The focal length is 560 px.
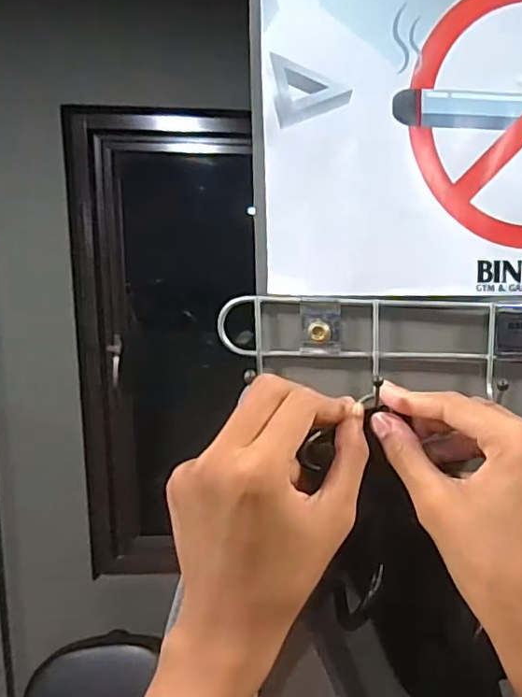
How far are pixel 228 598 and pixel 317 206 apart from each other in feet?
0.65

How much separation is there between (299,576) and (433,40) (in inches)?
10.86

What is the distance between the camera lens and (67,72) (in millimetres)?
1441

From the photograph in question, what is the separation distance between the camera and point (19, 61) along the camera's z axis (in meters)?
1.43

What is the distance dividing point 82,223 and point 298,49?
127.3cm

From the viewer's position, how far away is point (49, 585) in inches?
61.41

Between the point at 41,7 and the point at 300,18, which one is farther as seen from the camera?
the point at 41,7

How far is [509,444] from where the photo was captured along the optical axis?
234mm

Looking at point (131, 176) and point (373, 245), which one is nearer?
point (373, 245)

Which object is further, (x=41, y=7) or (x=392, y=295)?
(x=41, y=7)

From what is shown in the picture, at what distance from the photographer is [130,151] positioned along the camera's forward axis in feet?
4.97

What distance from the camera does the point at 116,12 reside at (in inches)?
55.03

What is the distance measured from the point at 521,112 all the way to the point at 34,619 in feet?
5.43

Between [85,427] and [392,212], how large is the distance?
53.90 inches

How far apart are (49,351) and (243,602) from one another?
1.35 m

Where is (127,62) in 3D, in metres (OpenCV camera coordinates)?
(-0.277, -0.657, 1.450)

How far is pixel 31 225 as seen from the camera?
149.7 centimetres

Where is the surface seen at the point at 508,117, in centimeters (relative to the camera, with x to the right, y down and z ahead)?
(13.4, -12.4, 28.5)

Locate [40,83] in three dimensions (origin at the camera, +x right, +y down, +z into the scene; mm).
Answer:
(-454, -582, 1436)

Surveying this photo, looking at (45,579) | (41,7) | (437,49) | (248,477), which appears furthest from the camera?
(45,579)

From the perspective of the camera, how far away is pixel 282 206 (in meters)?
0.31

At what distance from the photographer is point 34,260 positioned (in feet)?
4.92

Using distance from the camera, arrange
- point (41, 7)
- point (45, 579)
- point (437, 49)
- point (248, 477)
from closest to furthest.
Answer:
1. point (248, 477)
2. point (437, 49)
3. point (41, 7)
4. point (45, 579)
